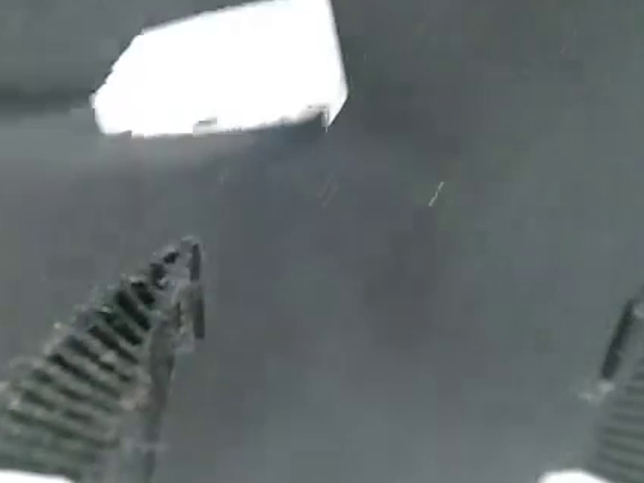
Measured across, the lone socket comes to 1.3 inches.
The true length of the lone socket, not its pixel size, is 2.4 inches.
